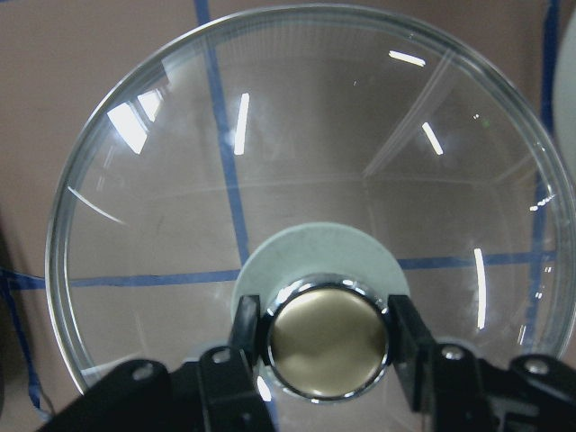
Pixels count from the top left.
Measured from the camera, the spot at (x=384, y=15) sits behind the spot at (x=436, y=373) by 8.3 cm.
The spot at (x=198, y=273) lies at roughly 36.9 cm from the camera.
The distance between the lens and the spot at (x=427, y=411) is 10.1 cm.
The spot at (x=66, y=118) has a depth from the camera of 32.9 cm.
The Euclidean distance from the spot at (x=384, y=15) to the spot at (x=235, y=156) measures 17.5 cm.
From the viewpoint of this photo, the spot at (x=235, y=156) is 33.1 cm away.
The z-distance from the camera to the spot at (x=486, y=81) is 18.8 cm.
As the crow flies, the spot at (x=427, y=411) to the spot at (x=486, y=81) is 14.8 cm.
